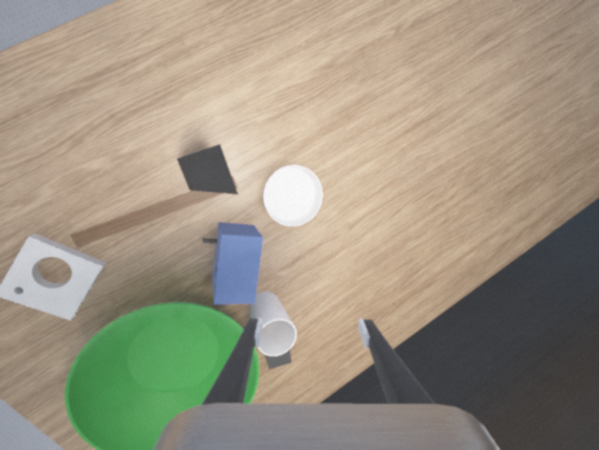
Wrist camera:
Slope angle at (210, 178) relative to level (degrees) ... 74
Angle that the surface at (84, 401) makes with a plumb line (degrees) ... 30
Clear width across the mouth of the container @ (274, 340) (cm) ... 5.0
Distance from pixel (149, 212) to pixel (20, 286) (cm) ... 16.5
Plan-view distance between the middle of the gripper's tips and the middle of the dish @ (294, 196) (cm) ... 7.6
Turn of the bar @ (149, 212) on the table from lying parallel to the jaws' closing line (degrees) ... 19
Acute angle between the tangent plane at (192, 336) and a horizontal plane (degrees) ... 0
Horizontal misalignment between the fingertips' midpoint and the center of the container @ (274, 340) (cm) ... 13.3
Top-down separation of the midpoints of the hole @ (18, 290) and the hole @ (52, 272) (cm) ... 4.0
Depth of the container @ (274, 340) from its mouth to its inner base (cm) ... 8.3
